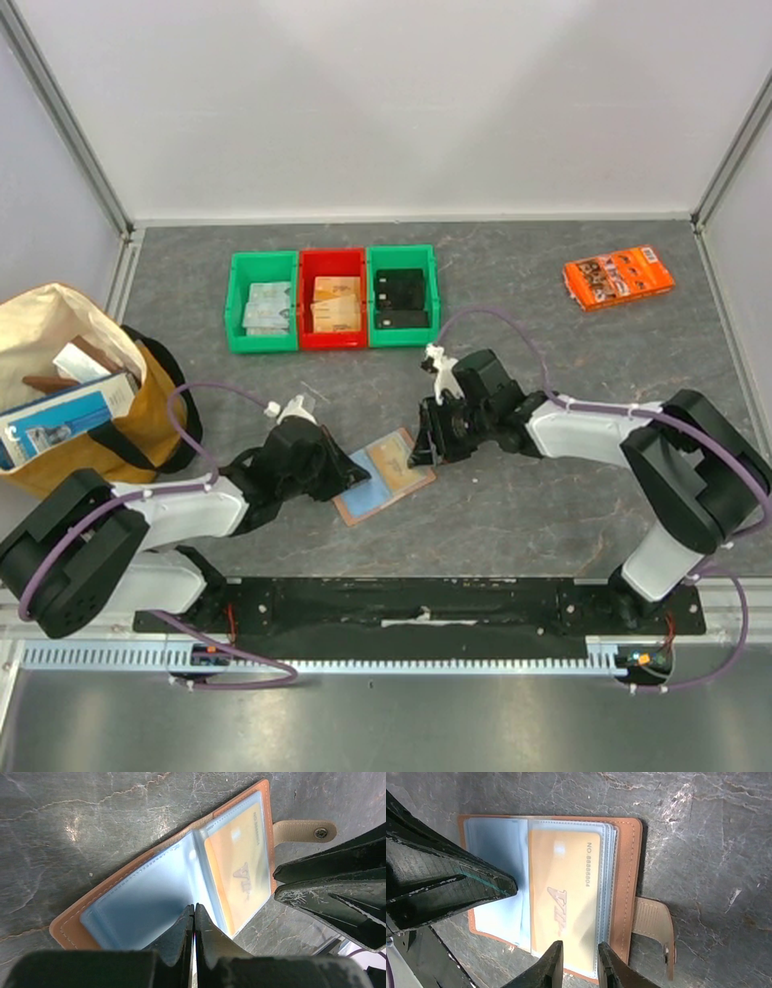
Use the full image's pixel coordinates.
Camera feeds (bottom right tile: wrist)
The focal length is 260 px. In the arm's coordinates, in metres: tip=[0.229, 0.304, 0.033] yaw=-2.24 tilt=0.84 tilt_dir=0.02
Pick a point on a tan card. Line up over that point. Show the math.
Tan card: pixel (565, 893)
Spot straight below the gripper: (593, 939)
Offset right in the picture ≈ -0.022 m
Offset up in the picture ≈ 0.027 m
Picture right, in the arm's axes = (cos(yaw), sin(yaw)) = (cos(-2.24), sin(-2.24)) = (-0.620, -0.784)
Picture up, in the arm's axes = (-sin(yaw), cos(yaw)) = (0.784, -0.620)
Move = offset right * picture right + offset up * picture up = -0.022 * (-0.620, -0.784) + 0.027 * (0.784, -0.620) = (0.035, 0.001) m
Goal = tip + move = (0.229, 0.304) + (0.035, 0.001) = (0.264, 0.305) m
Distance to move = sqrt(0.035^2 + 0.001^2) = 0.035 m
Lined up to begin with (within 0.02 m)? 0.035 >= 0.02, so no
